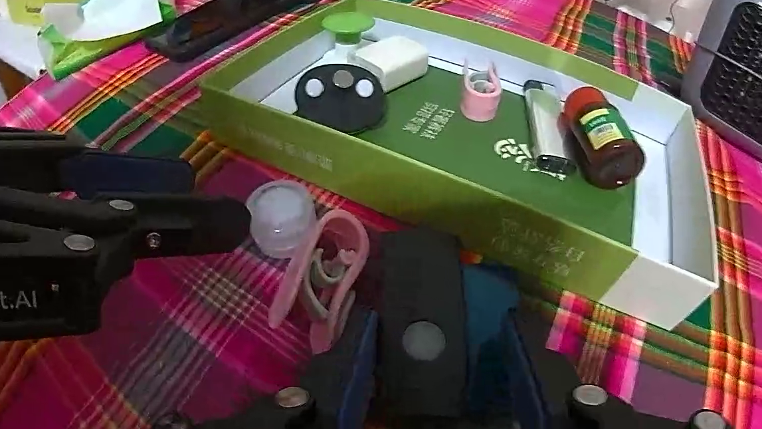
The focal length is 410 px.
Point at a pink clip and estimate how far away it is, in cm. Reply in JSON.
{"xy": [318, 281], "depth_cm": 13.0}
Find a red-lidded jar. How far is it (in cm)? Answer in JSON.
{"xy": [610, 157], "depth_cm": 18.4}
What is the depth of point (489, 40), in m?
0.24
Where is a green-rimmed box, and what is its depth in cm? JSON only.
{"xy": [658, 275], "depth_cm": 13.1}
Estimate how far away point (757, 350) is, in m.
0.14
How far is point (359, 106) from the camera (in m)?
0.20
